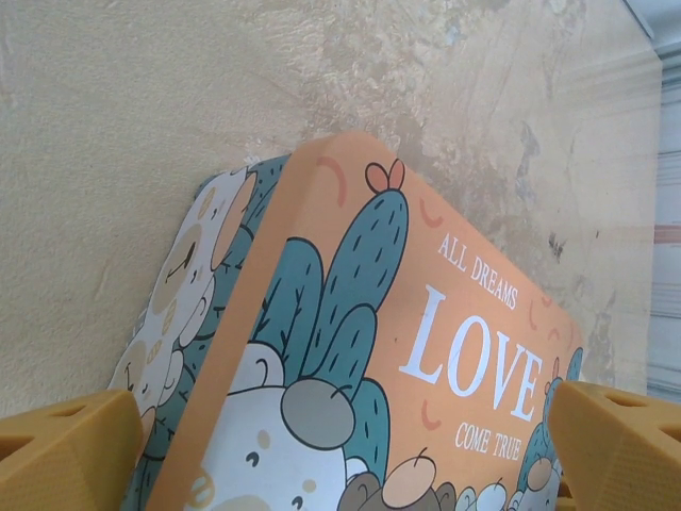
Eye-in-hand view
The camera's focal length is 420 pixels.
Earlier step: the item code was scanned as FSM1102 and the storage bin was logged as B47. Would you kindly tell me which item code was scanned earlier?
The item code scanned earlier was FSM1102.
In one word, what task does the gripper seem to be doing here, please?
Grasping
Tell me the distance from the viewpoint to the spot @ (x=426, y=351).
5 inches
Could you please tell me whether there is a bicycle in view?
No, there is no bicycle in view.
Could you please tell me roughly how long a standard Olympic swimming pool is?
A standard Olympic swimming pool is 50 metres long.
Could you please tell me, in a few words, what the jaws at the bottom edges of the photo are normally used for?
Gripping and holding objects
